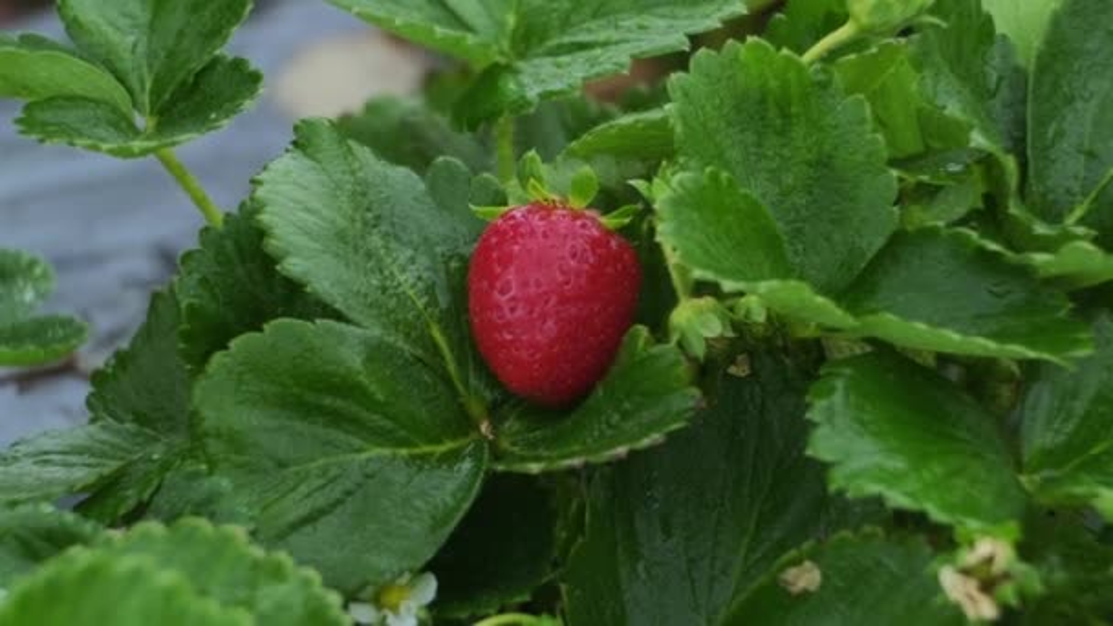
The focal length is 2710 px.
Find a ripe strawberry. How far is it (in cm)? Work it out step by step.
Location: (551, 301)
Endpoints: (546, 405), (553, 204)
Size in the image = sqrt((553 - 546)**2 + (405 - 204)**2) = 201 px
Actual size ~ 3.5 cm
Depth = focal length * actual size / size in the image = 2710 * 3.5 / 201 = 47.2 cm
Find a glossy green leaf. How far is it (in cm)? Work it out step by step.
Location: (341, 449)
Endpoints: (220, 354), (451, 529)
Size in the image = sqrt((451 - 220)**2 + (529 - 354)**2) = 290 px
Actual size ~ 5.0 cm
Depth = focal length * actual size / size in the image = 2710 * 5.0 / 290 = 46.7 cm
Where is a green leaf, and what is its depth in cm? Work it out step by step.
Location: (372, 242)
Endpoints: (288, 154), (482, 381)
Size in the image = sqrt((482 - 288)**2 + (381 - 154)**2) = 299 px
Actual size ~ 5.4 cm
Depth = focal length * actual size / size in the image = 2710 * 5.4 / 299 = 48.9 cm
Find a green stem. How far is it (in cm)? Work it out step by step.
Location: (191, 187)
Endpoints: (160, 151), (222, 224)
Size in the image = sqrt((222 - 160)**2 + (224 - 151)**2) = 96 px
Actual size ~ 1.9 cm
Depth = focal length * actual size / size in the image = 2710 * 1.9 / 96 = 53.6 cm
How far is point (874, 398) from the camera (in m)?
0.445
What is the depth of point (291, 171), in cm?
48.7
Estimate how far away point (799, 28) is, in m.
0.530
